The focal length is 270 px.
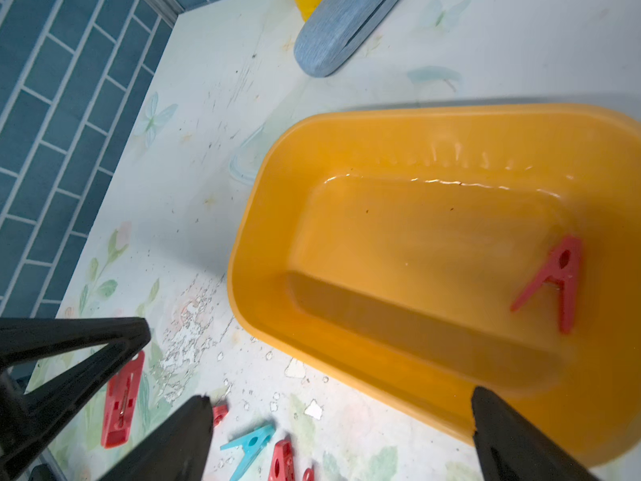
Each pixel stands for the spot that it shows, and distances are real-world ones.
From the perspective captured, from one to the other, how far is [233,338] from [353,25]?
1.070 ft

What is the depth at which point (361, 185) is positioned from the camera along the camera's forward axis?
0.255 meters

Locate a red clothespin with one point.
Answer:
(122,400)

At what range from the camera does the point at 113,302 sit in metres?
0.416

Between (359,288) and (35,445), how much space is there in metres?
0.195

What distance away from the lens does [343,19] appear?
0.282 m

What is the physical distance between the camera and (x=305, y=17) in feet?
1.136

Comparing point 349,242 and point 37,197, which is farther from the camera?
point 37,197

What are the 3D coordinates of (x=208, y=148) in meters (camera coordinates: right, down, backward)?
(-0.160, -0.122, -0.401)

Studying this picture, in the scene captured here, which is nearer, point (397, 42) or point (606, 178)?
point (606, 178)

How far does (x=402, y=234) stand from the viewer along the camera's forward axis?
0.739 feet

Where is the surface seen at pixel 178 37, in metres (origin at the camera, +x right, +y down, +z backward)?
(-0.272, -0.363, -0.546)

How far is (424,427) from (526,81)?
261mm

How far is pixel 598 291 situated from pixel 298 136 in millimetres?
226

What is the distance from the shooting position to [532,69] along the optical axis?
21.4cm

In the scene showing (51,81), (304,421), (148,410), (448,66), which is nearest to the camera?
(304,421)

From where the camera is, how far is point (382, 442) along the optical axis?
0.637ft

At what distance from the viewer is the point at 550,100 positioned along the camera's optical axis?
0.201m
